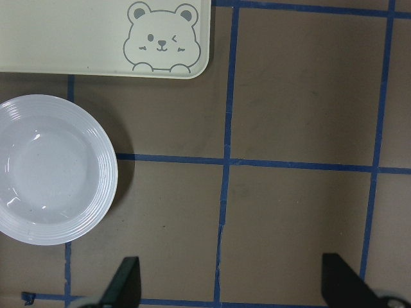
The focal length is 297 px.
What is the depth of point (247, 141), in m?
0.468
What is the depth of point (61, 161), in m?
0.460
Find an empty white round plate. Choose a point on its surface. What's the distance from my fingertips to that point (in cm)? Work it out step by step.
Where the fingertips would meet: pixel (229, 263), depth ≈ 16.0 cm
Empty white round plate: pixel (109, 174), depth ≈ 44.5 cm
Ahead = object depth − fingertip depth = 44.5 − 16.0 = 28.5 cm
Right of the fingertips ≈ -16.0 cm
Down from the fingertips ≈ -2.7 cm
Distance = √(ahead² + right² + down²) = √(28.5² + (-16.0)² + (-2.7)²) = 32.8 cm
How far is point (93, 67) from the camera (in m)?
0.449
